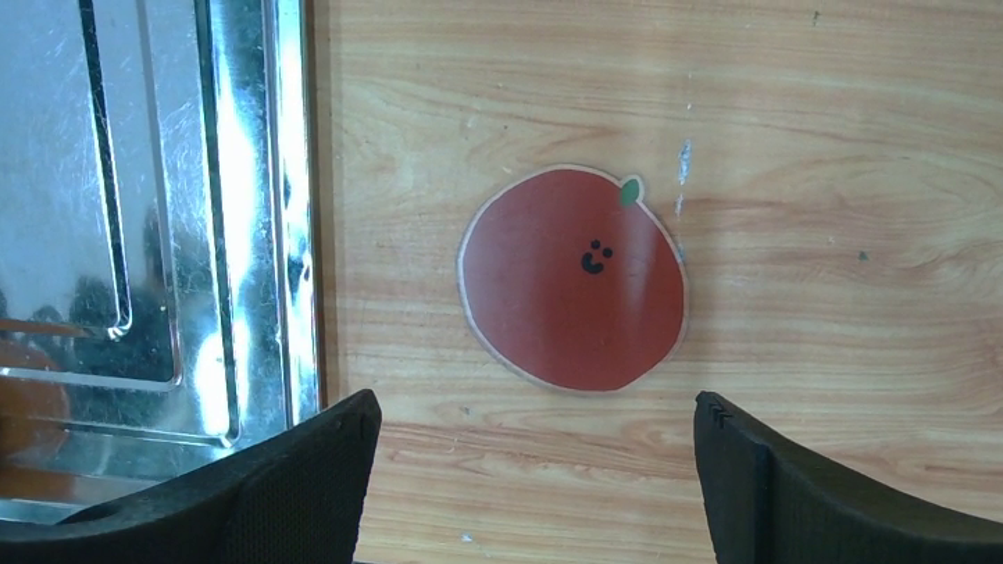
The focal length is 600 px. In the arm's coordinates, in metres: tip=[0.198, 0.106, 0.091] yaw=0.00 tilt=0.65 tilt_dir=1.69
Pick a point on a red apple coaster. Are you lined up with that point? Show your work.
Red apple coaster: pixel (568, 263)
Spot straight below the gripper: (565, 335)
Gap right in the image ≈ 0.001 m
Gap up in the image ≈ 0.027 m
Image right, in the arm's axes = (cos(yaw), sin(yaw)) = (cos(0.00), sin(0.00)) = (1.000, 0.000)
Image up, in the arm's axes = (-sin(yaw), cos(yaw)) = (0.000, 1.000)
Move = gap right · image right + gap up · image up = 0.001 · (1.000, 0.000) + 0.027 · (0.000, 1.000) = (0.001, 0.027) m
Target = tip + move = (0.198, 0.106) + (0.001, 0.027) = (0.199, 0.133) m
Length of the move = √(0.001² + 0.027²) = 0.027 m
Lined up (within 0.02 m)? 0.027 ≥ 0.02, so no
